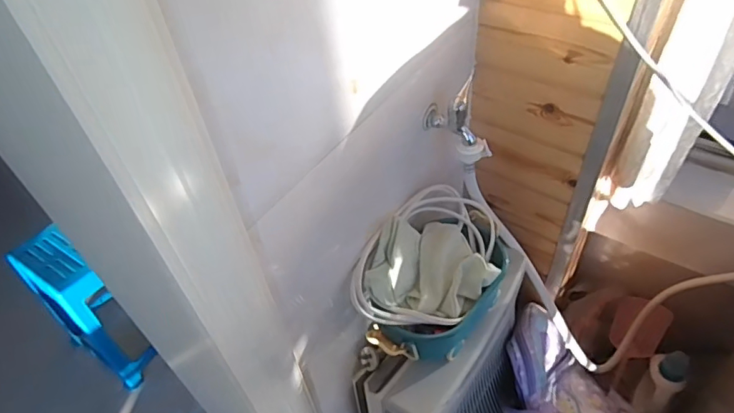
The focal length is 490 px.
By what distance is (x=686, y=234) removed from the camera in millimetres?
1057

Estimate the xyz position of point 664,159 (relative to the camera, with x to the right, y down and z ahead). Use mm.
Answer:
(564, -88, 936)

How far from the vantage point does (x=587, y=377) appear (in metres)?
1.095

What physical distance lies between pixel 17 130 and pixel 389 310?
50.7 centimetres

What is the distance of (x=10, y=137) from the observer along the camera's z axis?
51.8 centimetres

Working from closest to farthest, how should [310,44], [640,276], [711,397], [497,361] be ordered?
1. [310,44]
2. [497,361]
3. [711,397]
4. [640,276]

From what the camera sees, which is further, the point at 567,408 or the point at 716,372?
the point at 716,372

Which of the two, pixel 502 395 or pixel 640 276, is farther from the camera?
pixel 640 276

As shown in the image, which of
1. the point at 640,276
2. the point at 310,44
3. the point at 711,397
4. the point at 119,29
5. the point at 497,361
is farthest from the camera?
the point at 640,276

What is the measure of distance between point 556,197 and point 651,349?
65.1cm

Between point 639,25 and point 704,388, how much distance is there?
3.240 ft

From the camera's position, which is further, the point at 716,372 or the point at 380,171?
the point at 716,372

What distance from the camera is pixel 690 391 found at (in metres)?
1.221

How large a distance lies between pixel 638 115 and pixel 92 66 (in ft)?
2.995

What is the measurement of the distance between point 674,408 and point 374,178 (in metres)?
1.028

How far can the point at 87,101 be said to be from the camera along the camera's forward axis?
29.7 cm

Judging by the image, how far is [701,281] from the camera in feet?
3.689

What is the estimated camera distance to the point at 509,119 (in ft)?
2.735

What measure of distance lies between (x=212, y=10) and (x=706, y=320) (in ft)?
4.406

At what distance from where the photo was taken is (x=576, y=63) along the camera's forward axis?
719mm

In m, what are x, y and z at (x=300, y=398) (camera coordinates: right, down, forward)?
(-0.097, 0.279, 0.717)

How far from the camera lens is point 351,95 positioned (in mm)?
551

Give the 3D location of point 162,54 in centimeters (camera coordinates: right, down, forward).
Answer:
(-13.5, -10.0, 32.6)
